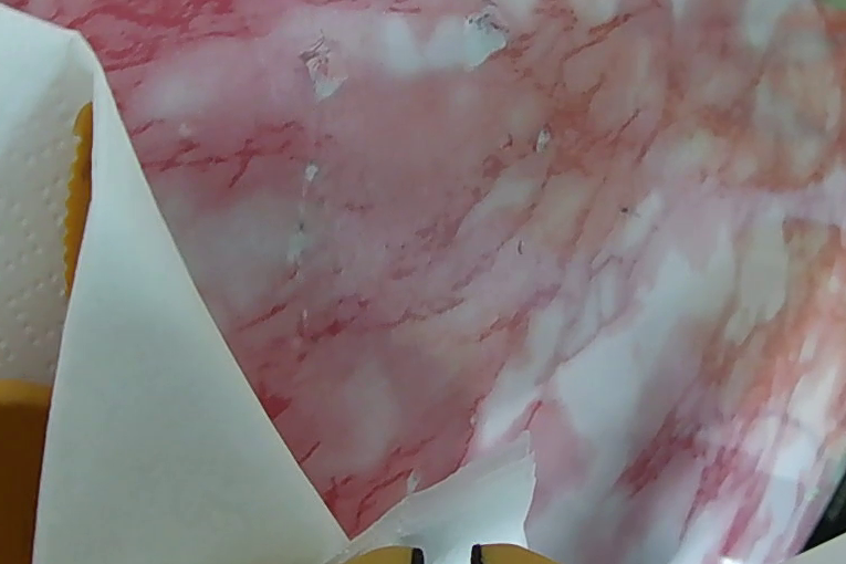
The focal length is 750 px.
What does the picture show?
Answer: A close view of a glossy pink and white marbled surface, with white paper and partly hidden orange-yellow items on the left and yellow gripper tips at the bottom edge.
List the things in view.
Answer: Marbled surface, white paper, textured white paper towel, orange-yellow items, gripper tips
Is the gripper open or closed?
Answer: The gripper is slightly open, with a narrow gap between its tips.
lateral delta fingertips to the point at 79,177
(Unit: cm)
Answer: Something like 3.2cm left.
